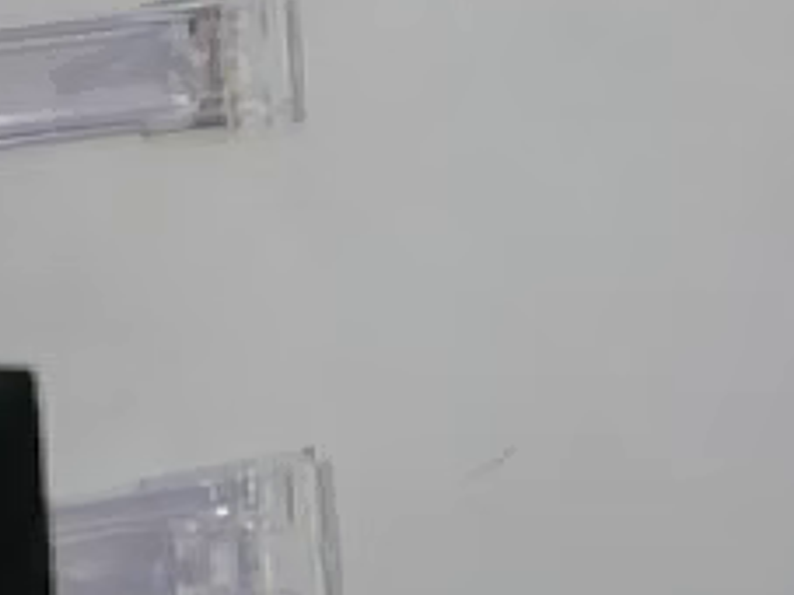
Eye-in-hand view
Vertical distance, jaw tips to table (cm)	20.8
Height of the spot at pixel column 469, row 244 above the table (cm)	0.0
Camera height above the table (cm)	32.1
